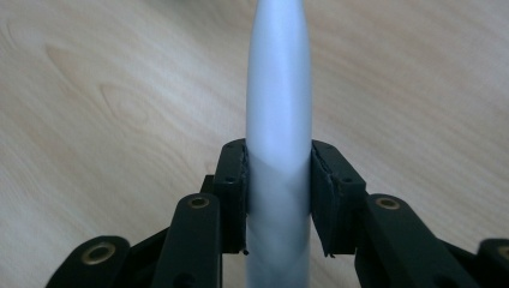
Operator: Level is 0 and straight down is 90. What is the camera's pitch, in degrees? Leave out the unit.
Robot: 75
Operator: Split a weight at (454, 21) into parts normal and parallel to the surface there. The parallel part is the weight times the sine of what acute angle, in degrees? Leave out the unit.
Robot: 0
